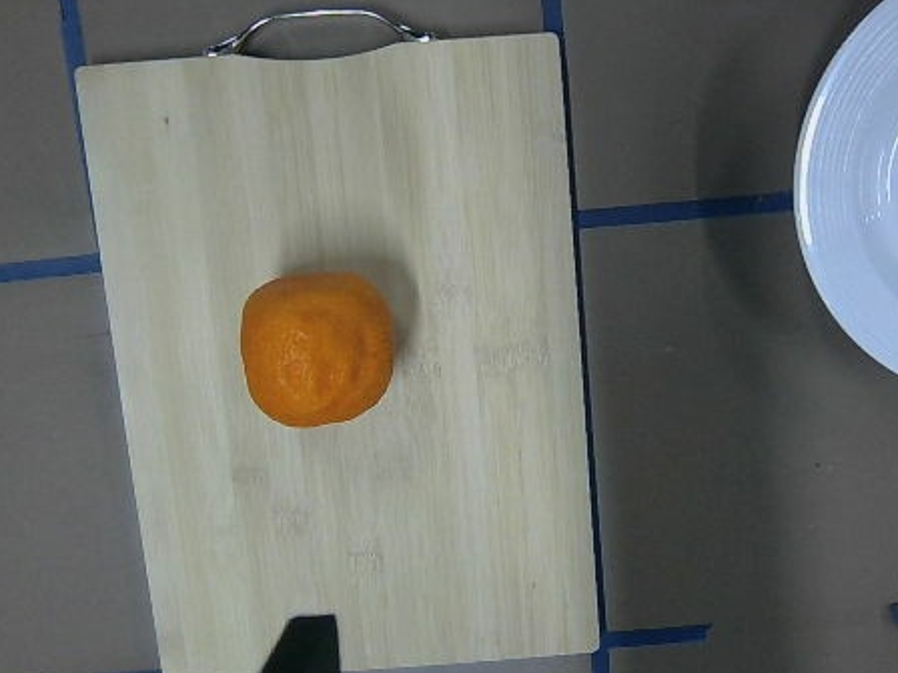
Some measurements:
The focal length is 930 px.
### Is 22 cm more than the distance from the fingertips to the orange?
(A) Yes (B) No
(B) No

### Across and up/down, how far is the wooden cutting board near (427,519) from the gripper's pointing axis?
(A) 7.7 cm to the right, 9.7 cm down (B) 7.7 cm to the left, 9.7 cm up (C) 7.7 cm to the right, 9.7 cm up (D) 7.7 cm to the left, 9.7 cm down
(D) 7.7 cm to the left, 9.7 cm down

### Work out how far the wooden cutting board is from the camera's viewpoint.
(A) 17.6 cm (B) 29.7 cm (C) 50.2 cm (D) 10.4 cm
(C) 50.2 cm

